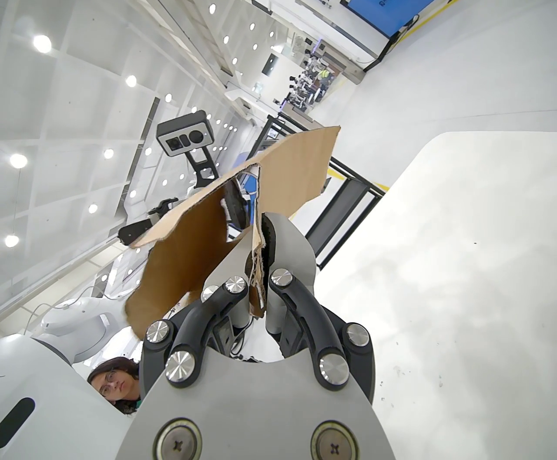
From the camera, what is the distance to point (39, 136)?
2772 millimetres

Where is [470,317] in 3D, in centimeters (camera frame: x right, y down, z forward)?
(26.4, 11.9, 25.4)

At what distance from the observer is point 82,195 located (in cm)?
388.8

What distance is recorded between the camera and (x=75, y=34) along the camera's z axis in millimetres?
2497

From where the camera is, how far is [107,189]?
434.2 cm

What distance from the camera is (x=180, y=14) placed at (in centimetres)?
354.8

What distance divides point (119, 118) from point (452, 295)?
504.0 centimetres

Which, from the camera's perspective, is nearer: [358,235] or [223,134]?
[358,235]

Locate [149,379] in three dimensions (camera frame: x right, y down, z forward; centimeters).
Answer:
(-3.5, 4.6, 6.2)

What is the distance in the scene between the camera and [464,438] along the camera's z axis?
194 mm

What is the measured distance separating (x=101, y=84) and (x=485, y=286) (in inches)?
187.04

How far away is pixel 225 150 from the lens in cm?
611.6

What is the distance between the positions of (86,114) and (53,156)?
0.831m

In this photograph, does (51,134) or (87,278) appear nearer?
(51,134)

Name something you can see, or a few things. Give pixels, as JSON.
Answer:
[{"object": "brown corrugated cardboard carton", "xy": [192, 261]}]

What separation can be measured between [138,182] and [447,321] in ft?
19.442

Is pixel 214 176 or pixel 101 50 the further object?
pixel 101 50

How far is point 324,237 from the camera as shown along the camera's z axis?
1226mm
